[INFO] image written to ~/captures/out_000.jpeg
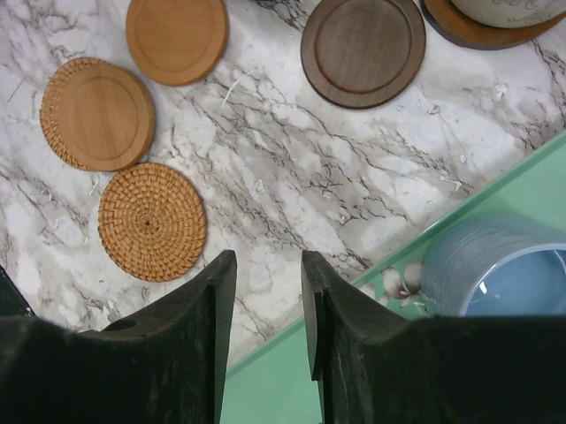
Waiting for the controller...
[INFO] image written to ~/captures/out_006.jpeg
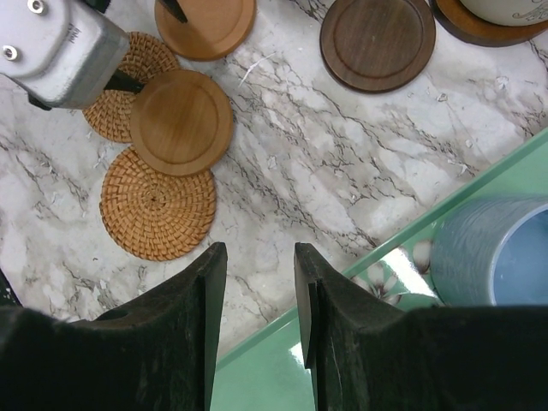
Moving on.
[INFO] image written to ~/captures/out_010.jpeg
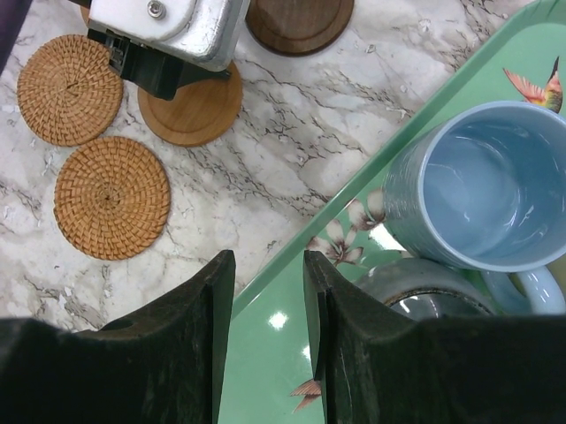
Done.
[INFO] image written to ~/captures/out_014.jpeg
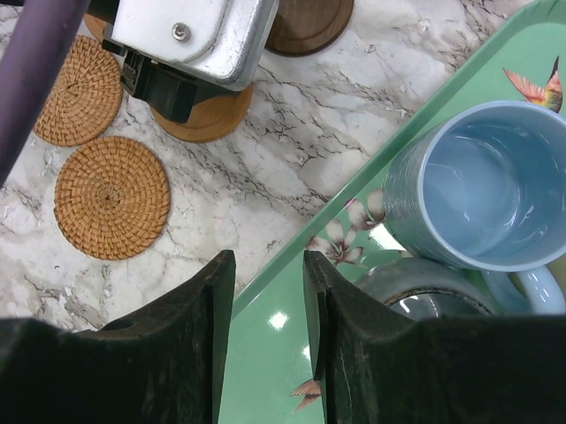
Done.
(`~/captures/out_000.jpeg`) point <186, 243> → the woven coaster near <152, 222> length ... 3.7 cm
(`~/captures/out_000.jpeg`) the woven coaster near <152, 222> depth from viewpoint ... 30.8 cm
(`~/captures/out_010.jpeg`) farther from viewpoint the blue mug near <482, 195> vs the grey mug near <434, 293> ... the blue mug
